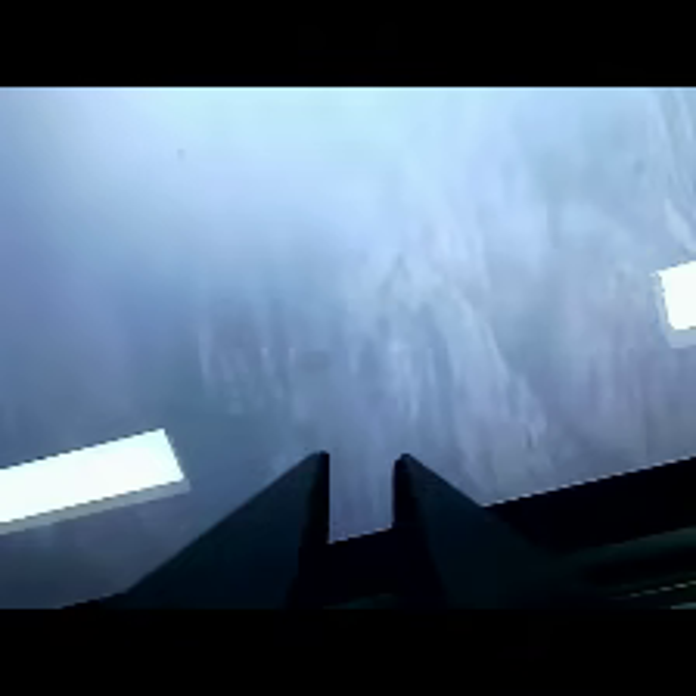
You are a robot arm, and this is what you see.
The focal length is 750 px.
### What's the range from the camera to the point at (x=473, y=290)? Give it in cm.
31.8

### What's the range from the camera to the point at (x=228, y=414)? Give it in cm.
35.3

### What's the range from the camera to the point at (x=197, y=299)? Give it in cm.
33.2

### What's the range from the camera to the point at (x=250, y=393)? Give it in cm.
34.7

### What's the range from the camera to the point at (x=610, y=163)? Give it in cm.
29.3

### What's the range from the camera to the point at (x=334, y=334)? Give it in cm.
33.3

